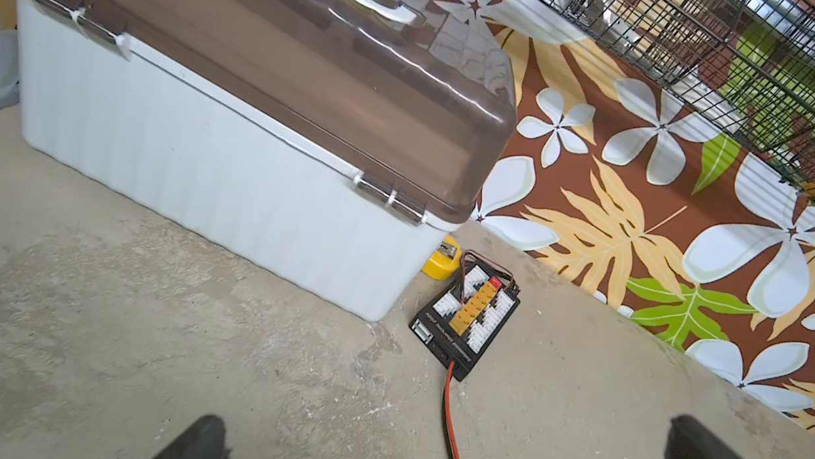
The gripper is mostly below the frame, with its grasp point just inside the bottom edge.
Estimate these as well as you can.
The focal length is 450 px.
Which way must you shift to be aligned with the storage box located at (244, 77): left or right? left
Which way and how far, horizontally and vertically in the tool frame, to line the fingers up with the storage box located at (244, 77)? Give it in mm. left: 126, up: 20
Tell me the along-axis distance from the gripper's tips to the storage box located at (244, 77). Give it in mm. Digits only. 226
